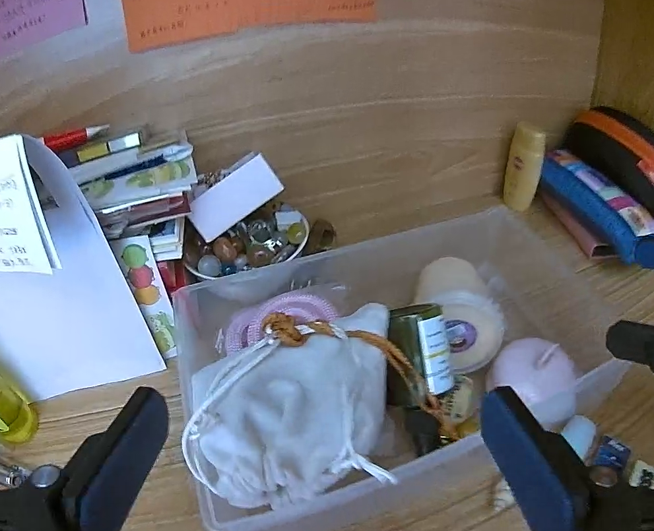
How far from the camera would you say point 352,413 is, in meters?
0.151
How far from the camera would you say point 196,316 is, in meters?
0.268
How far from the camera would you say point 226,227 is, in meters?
0.300
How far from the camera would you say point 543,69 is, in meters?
0.386
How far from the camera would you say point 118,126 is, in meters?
0.294
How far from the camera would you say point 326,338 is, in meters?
0.178
